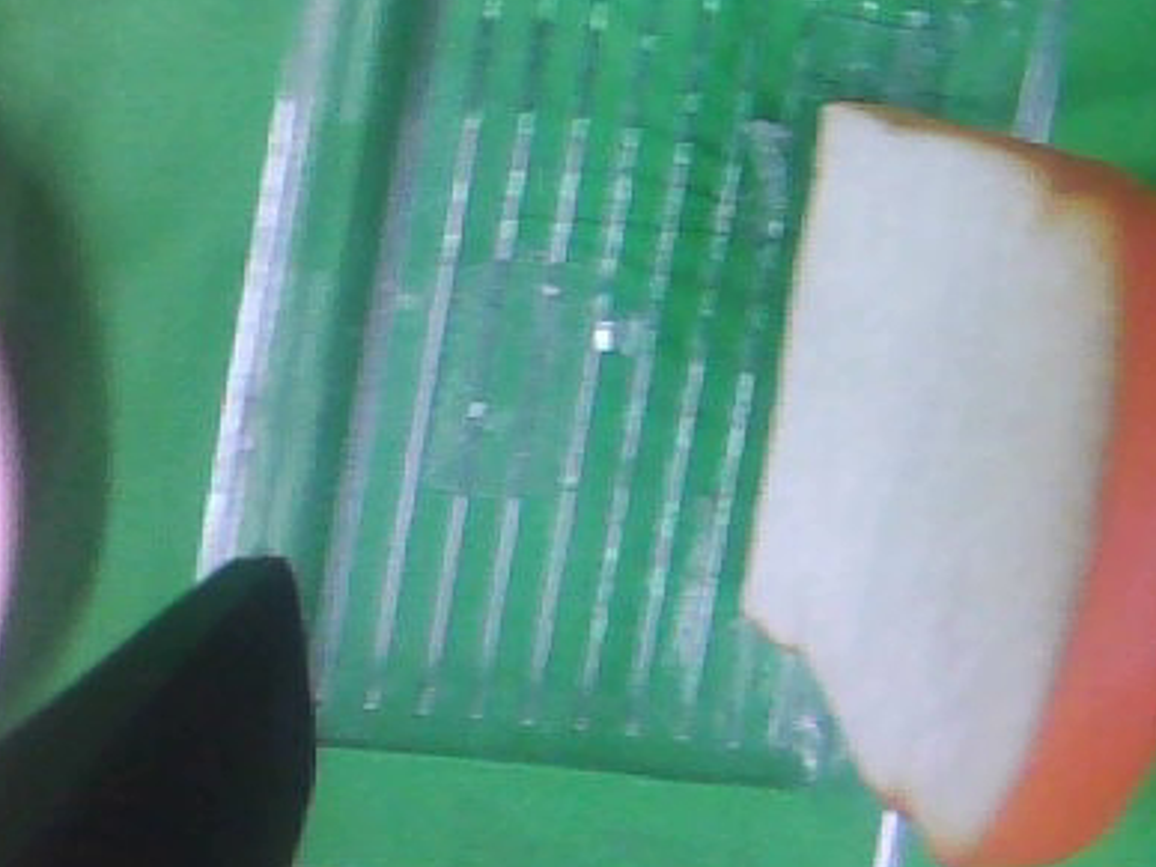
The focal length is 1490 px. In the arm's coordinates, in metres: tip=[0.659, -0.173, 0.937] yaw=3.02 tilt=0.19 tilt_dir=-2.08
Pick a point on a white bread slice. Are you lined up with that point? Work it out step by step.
White bread slice: at (1002, 451)
Spot straight below the gripper: (631, 225)
Gap right in the image ≈ 0.054 m
Gap up in the image ≈ -0.019 m
Image right, in the arm's axes = (cos(yaw), sin(yaw)) = (cos(3.02), sin(3.02)) = (-0.993, 0.121)
Image up, in the arm's axes = (-sin(yaw), cos(yaw)) = (-0.121, -0.993)
Move = gap right × image right + gap up × image up = 0.054 × (-0.993, 0.121) + (-0.019) × (-0.121, -0.993) = (-0.051, 0.025) m
Target = tip + move = (0.659, -0.173) + (-0.051, 0.025) = (0.608, -0.148) m
Distance to move = √((-0.051)² + 0.025²) = 0.057 m
Lined up (within 0.02 m)? 0.057 ≥ 0.02, so no
